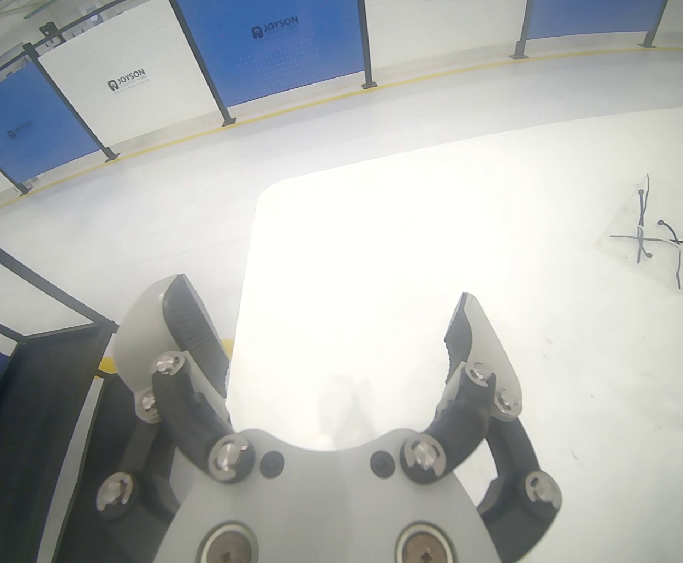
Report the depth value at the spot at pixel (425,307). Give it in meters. 0.267 m
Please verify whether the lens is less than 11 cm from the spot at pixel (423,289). no
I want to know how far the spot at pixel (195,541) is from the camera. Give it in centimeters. 4.4 cm
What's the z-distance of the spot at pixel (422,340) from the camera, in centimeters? 24.7 cm
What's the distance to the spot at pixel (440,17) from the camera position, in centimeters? 210.8 cm
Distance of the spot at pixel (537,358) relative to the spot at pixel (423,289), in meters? 0.115 m
